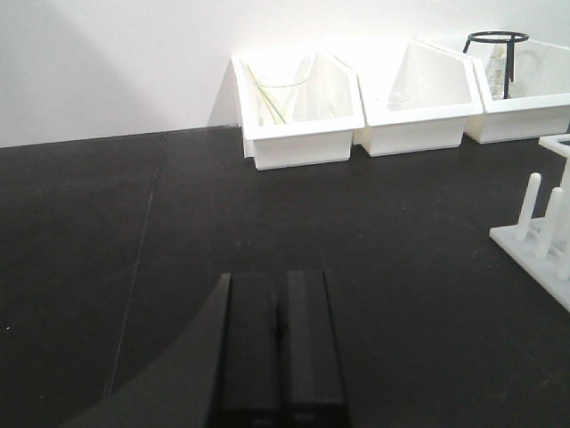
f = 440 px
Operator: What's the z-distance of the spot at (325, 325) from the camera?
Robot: The spot at (325, 325) sits about 3.5 in away.
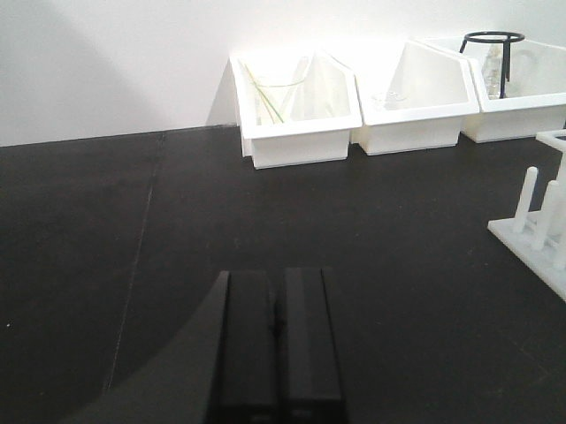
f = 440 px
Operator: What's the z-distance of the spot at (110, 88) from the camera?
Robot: The spot at (110, 88) sits about 28.9 in away.
